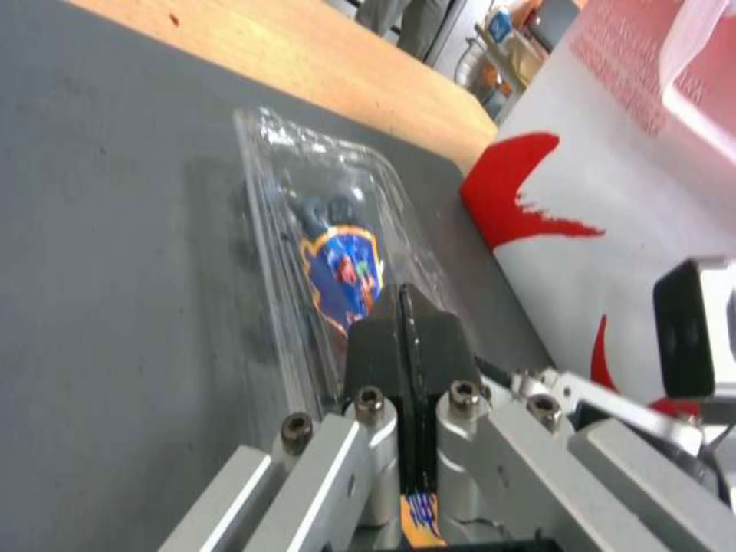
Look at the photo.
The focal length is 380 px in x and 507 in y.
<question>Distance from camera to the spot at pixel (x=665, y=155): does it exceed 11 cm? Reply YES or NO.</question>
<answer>YES</answer>
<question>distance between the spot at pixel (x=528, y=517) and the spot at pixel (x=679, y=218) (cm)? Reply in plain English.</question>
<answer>About 24.6 cm apart.</answer>
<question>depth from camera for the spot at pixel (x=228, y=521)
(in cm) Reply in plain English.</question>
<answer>The depth is 7.3 cm.</answer>
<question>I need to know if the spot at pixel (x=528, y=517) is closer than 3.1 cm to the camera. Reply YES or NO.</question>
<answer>NO</answer>
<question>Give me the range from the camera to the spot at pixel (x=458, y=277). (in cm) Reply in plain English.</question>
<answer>28.6 cm or so.</answer>
